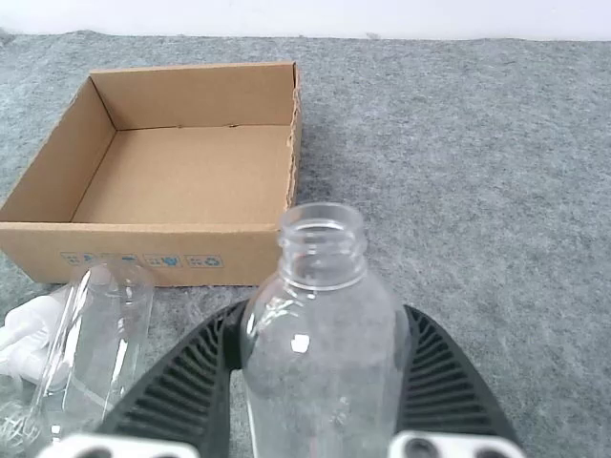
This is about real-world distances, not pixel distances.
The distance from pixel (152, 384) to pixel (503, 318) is 21.8 cm.
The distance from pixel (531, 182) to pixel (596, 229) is 5.3 cm.
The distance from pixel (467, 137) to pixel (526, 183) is 6.3 cm.
